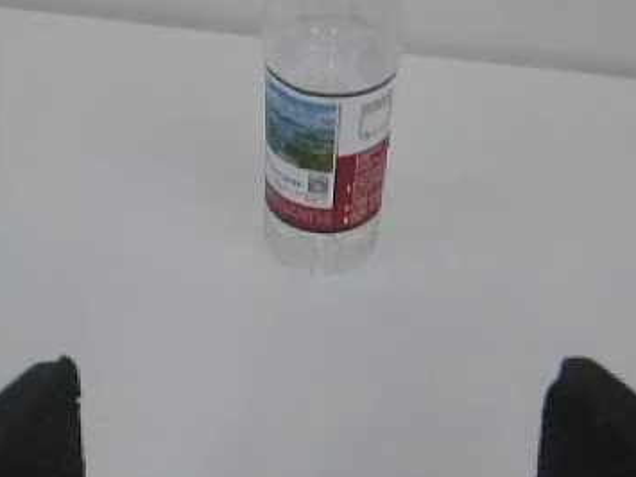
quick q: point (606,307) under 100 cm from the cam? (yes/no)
Yes
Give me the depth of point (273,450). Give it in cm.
About 39.6 cm
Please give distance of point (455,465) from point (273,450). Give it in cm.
About 8.1 cm
